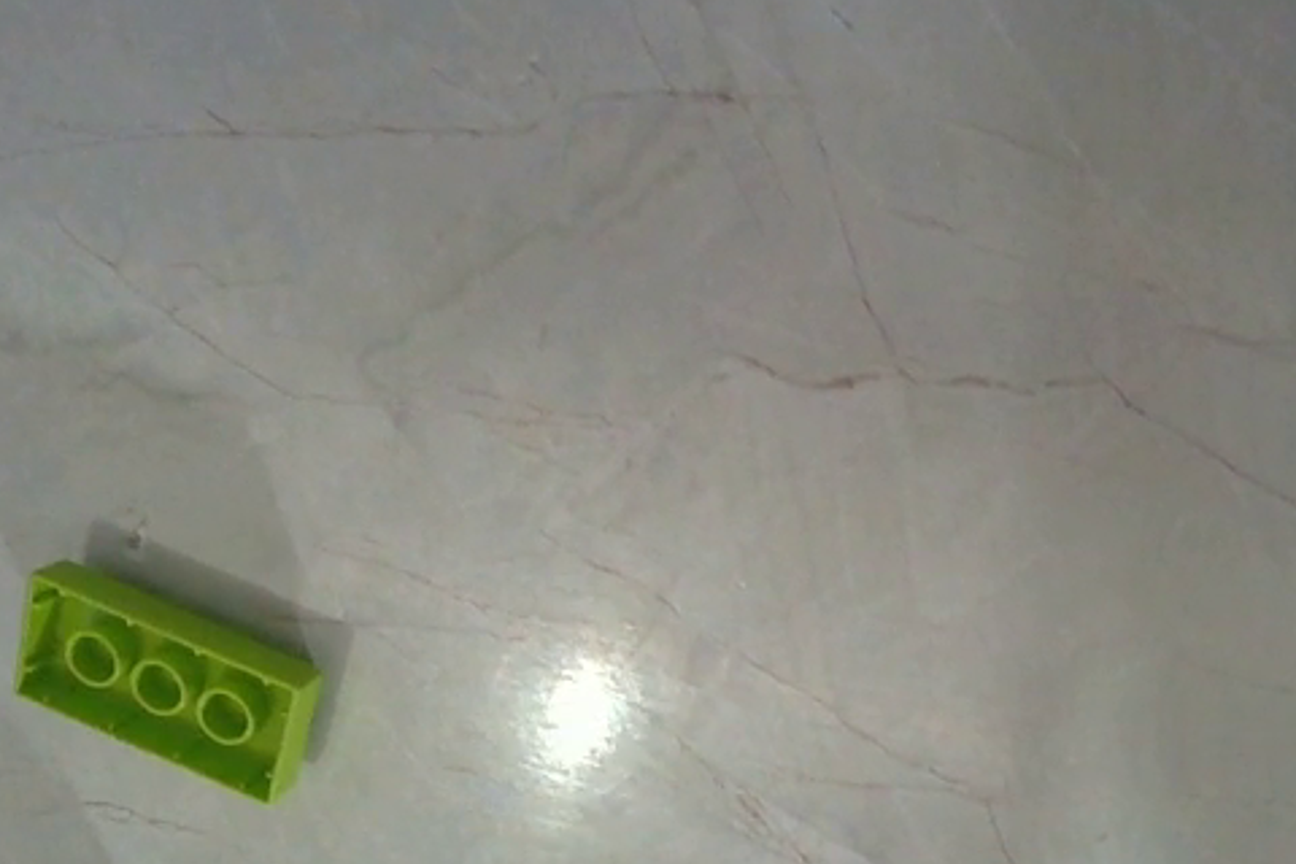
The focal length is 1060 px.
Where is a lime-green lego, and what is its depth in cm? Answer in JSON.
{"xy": [114, 657], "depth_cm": 22.6}
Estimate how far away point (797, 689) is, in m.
0.21
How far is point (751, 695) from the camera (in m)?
0.22
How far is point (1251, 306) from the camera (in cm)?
17.9
